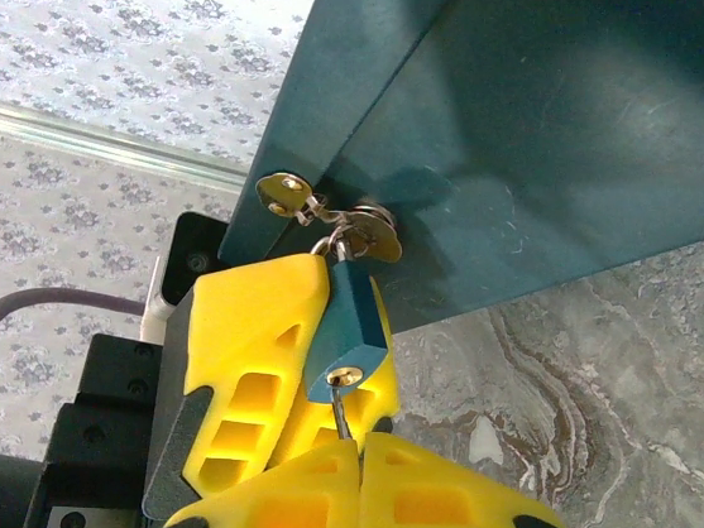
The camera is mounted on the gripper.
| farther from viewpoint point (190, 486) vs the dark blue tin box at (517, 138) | Point (190, 486) |
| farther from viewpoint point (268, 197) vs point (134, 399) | Point (134, 399) |
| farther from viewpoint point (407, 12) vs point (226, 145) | Point (226, 145) |
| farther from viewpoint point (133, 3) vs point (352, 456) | Point (133, 3) |
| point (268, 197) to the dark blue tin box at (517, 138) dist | 2.4 inches |
